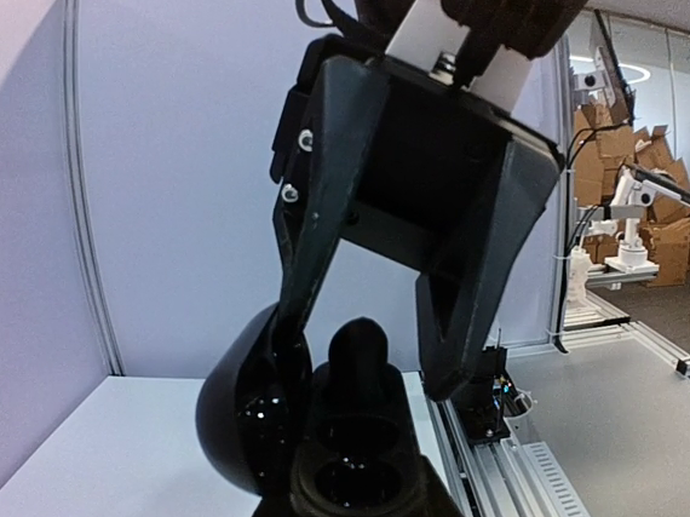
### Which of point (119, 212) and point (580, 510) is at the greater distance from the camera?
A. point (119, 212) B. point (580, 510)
A

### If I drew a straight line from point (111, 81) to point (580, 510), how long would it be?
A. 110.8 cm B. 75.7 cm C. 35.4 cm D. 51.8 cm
A

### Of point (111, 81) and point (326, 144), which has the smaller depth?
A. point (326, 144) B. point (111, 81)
A

